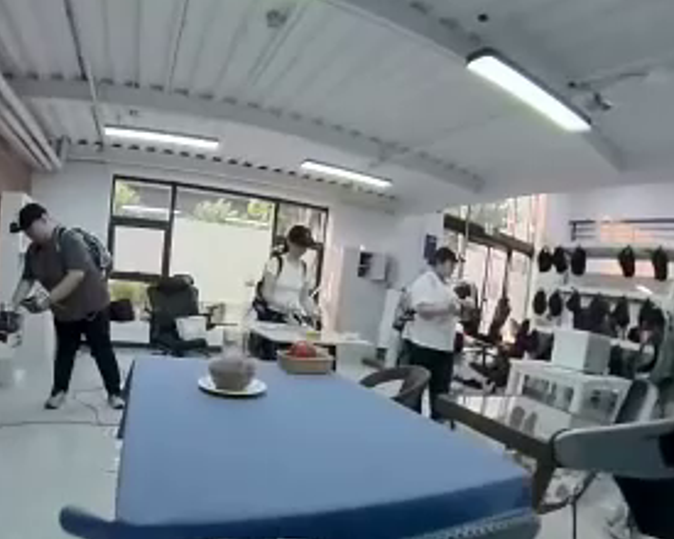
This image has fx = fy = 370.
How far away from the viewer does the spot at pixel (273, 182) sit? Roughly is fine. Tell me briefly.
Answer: Around 5.6 m.
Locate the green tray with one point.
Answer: I can't see the green tray here.
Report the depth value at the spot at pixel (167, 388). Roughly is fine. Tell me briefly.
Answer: Maybe 0.7 m.
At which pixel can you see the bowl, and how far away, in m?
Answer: (229, 373), 0.7 m
